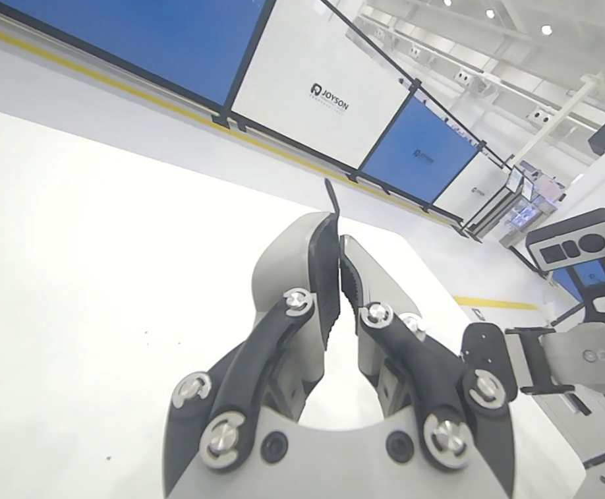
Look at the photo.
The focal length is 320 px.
Q: Tell me how far into the scene the spot at column 357, row 122 sits, measured from the camera. (Unit: m) Roughly is fine.
A: Depth: 2.3 metres.
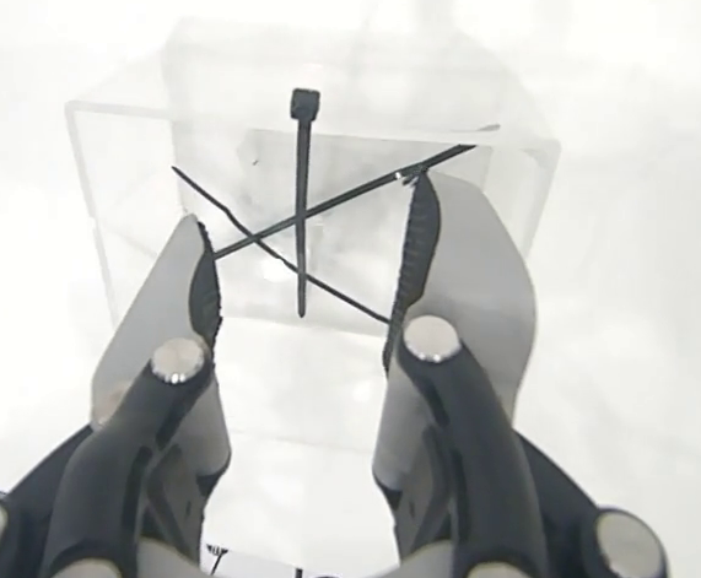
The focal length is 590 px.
Q: Tell me how far into the scene the spot at column 49, row 399 sits, measured from the camera. (Unit: m) Roughly is fine.
A: Depth: 0.2 metres.
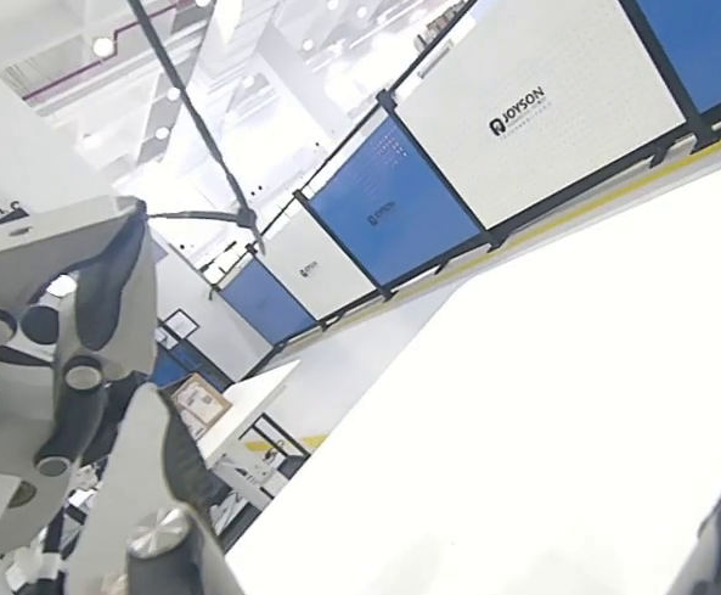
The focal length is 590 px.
Q: Tell me how far into the scene the spot at column 550, row 231 sits, measured from the camera. (Unit: m) Roughly is fine.
A: Depth: 2.6 metres.
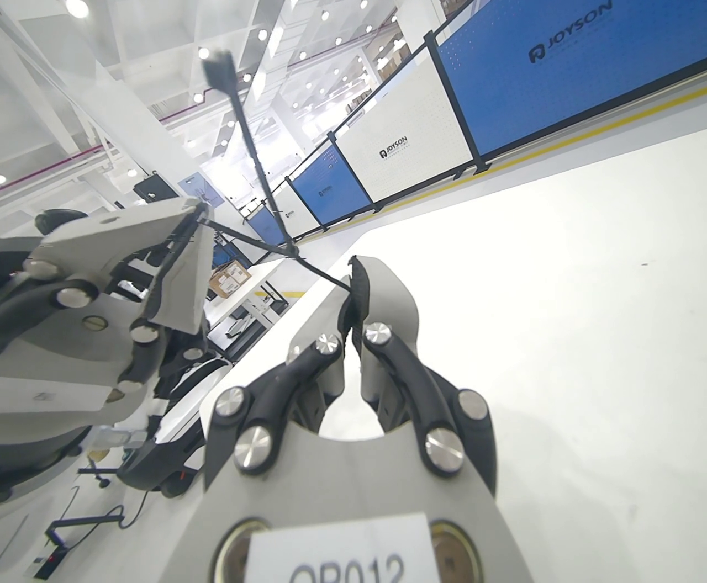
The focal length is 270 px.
Q: Tell me how far into the scene the spot at column 636, row 562 sits, measured from the camera. (Unit: m) Roughly is fine.
A: Depth: 0.1 metres.
